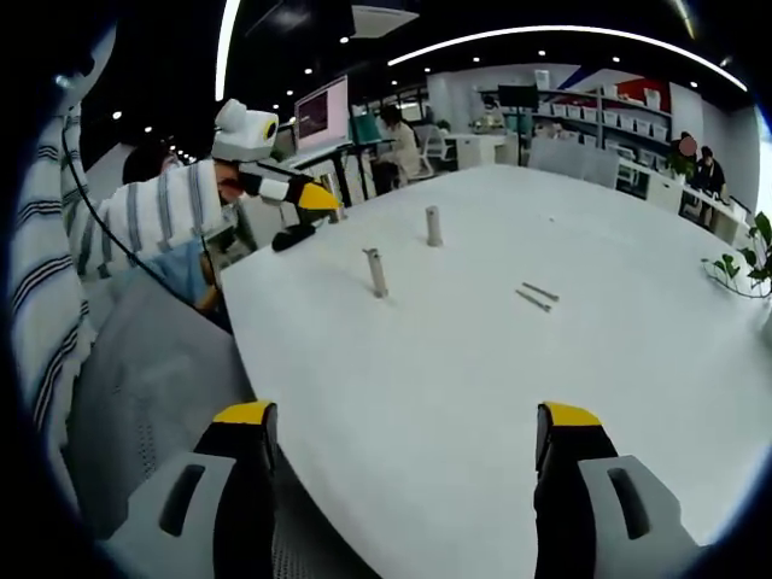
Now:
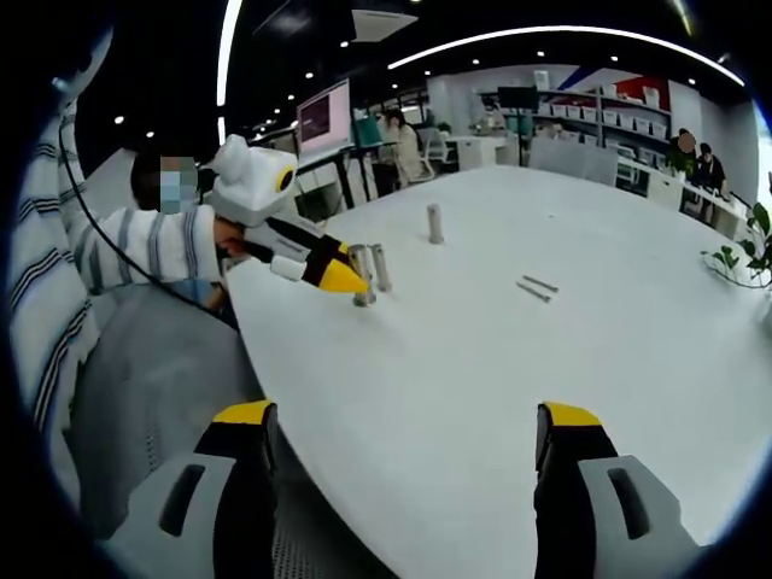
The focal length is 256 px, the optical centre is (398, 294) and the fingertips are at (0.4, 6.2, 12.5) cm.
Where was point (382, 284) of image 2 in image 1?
[379, 289]
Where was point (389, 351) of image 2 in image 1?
[386, 355]
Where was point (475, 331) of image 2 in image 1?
[474, 340]
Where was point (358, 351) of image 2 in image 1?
[354, 358]
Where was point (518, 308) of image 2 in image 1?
[517, 314]
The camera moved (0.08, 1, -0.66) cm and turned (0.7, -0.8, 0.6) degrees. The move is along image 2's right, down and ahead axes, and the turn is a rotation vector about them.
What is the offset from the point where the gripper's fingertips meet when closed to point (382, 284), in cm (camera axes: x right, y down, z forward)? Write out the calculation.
Match in image 1: (379, 289)
Lens distortion: small
With the camera's turn undone = (379, 289) rotated by (-0.7, 0.8, -0.6) degrees = (383, 292)
Parallax in y = 292 - 284 = 8 px, too small to triangulate
Depth ≈ 33.0 cm
Right of the camera = (x - centre x) * depth / focal length = (382 - 398) * 33.0 / 256 = -2.1 cm
Down from the camera = (y - centre y) * depth / focal length = (284 - 294) * 33.0 / 256 = -1.3 cm
Offset = (right, down, depth) - fingertips = (-2.1, -1.3, 33.0) - (0.4, 6.2, 12.5) = (-2.5, -7.5, 20.5) cm
Would closing now pinch that exact spot? no
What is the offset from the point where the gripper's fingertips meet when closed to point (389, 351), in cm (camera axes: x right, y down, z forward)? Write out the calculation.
Match in image 1: (386, 355)
Lens distortion: too large to triangulate
Depth ≈ 25.1 cm
Right of the camera ≈ -1.0 cm
Down from the camera ≈ 5.8 cm
Offset = (right, down, depth) - fingertips = (-1.0, 5.8, 25.1) - (0.4, 6.2, 12.5) = (-1.4, -0.4, 12.6) cm
Would closing now pinch that exact spot? no
